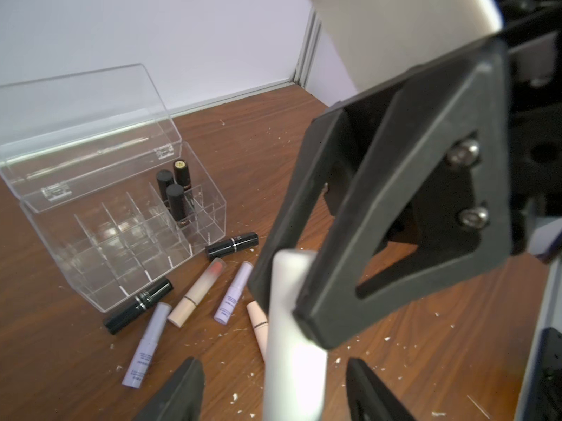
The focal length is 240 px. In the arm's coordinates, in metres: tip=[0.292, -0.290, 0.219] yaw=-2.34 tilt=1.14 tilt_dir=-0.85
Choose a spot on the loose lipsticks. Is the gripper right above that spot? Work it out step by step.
Loose lipsticks: pixel (196, 292)
Spot straight below the gripper: (240, 404)
Error right in the image ~ -0.063 m
Error up in the image ~ 0.104 m
Image right, in the arm's axes = (cos(yaw), sin(yaw)) = (cos(-2.34), sin(-2.34)) = (-0.696, -0.718)
Image up, in the arm's axes = (-sin(yaw), cos(yaw)) = (0.718, -0.696)
Move = error right * image right + error up * image up = -0.063 * (-0.696, -0.718) + 0.104 * (0.718, -0.696) = (0.119, -0.027) m
New position = tip + move = (0.292, -0.290) + (0.119, -0.027) = (0.411, -0.317) m
Length of the move = sqrt(0.119**2 + (-0.027)**2) = 0.122 m
Lined up (within 0.02 m)? 0.122 >= 0.02, so no
